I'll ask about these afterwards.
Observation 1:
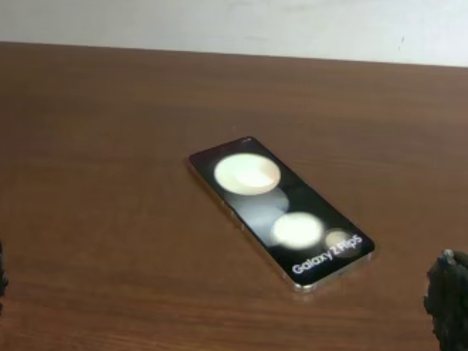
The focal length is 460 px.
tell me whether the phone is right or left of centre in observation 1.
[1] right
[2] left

1

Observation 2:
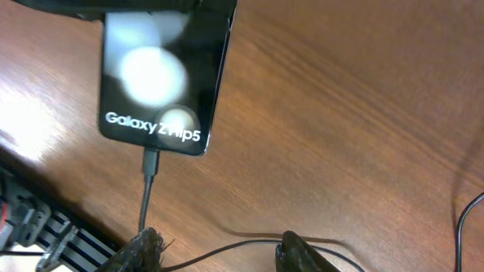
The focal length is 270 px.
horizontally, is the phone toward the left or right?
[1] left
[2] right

1

